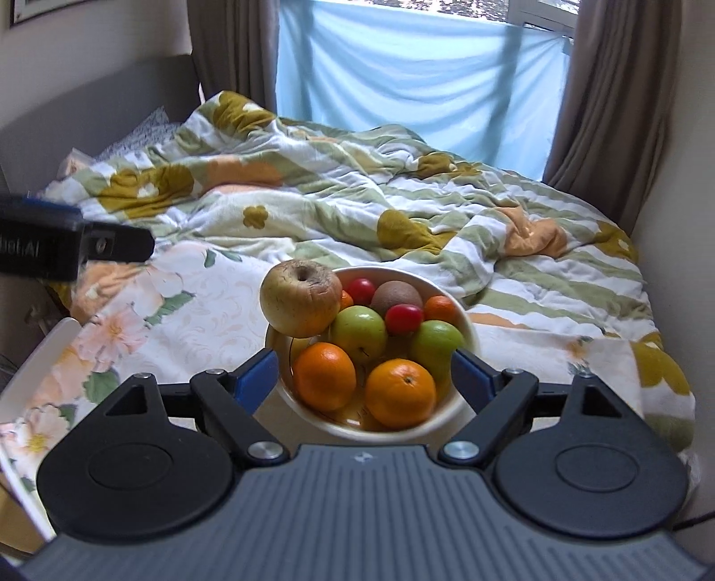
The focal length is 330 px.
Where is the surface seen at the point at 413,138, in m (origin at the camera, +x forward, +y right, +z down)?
(1.210, 0.202, -0.531)

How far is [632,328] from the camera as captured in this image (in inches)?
22.20

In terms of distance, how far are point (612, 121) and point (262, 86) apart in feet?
4.852

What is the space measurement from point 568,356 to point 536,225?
1.920 ft

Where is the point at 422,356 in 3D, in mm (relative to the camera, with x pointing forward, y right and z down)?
(275, 52, 70)

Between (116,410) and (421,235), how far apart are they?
2.259ft

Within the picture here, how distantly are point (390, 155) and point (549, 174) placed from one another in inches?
27.71

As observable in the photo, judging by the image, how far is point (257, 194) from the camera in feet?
2.612

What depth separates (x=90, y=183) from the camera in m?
0.716

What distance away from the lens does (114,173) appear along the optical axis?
30.80 inches

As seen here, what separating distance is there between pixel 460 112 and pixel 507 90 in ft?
0.769

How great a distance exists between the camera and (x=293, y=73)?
1.369 m

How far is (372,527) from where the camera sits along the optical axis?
3.9 centimetres

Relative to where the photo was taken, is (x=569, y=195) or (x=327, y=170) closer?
(x=327, y=170)

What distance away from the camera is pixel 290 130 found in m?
1.008

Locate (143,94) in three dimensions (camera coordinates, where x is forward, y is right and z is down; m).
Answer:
(1.050, -0.942, -0.776)

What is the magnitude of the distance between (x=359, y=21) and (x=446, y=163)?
779 mm

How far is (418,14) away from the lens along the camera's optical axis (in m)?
1.045

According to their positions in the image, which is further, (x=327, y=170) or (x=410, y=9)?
(x=410, y=9)

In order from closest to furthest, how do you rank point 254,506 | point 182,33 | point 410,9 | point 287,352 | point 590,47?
point 254,506
point 287,352
point 590,47
point 410,9
point 182,33

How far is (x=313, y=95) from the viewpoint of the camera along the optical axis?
56.18 inches

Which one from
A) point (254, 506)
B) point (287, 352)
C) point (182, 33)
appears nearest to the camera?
point (254, 506)

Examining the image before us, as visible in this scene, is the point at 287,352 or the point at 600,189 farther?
the point at 600,189
